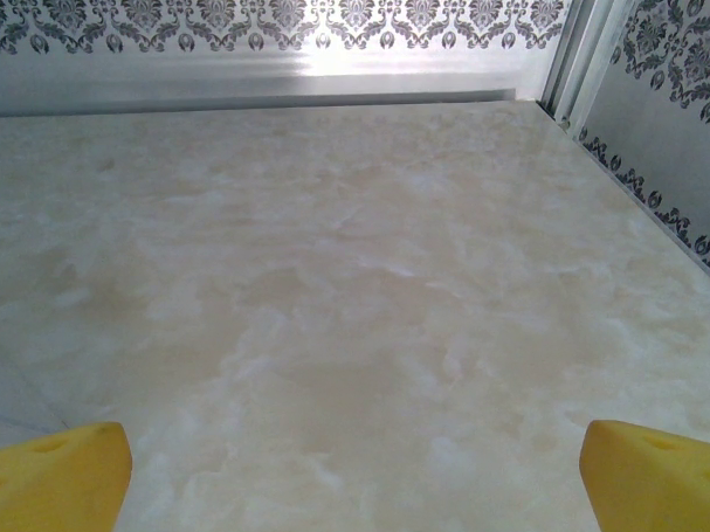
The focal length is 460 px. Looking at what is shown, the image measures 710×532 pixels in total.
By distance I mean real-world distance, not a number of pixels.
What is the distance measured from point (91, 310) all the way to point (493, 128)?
0.335 m

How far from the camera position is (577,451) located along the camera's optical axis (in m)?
0.189

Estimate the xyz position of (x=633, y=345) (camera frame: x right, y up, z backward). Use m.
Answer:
(0.142, -0.040, -0.232)

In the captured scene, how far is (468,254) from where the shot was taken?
0.908 ft

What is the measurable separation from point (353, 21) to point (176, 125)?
0.181 m

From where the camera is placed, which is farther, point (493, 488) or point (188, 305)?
point (188, 305)

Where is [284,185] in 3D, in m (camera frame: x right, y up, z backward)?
(-0.049, 0.056, -0.321)

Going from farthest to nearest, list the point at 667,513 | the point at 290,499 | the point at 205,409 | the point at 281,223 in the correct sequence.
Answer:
the point at 281,223, the point at 205,409, the point at 290,499, the point at 667,513

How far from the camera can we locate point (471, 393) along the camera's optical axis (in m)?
0.208

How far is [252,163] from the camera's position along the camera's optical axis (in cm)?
34.1

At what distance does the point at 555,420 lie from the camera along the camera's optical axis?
20.0 centimetres

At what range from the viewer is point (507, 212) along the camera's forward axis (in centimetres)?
31.1

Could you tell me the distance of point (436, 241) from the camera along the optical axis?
28.5 centimetres

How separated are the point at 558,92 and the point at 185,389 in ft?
1.467

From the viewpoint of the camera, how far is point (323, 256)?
27.0cm

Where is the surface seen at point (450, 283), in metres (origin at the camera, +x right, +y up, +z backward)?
(0.054, -0.010, -0.259)

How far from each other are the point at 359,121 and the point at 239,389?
0.270 metres

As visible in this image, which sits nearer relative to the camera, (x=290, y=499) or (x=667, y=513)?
(x=667, y=513)

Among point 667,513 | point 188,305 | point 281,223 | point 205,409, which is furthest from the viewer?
point 281,223

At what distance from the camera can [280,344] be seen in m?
0.223

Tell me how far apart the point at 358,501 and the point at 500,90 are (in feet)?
1.411

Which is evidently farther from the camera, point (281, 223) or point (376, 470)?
point (281, 223)

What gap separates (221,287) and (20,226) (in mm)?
139
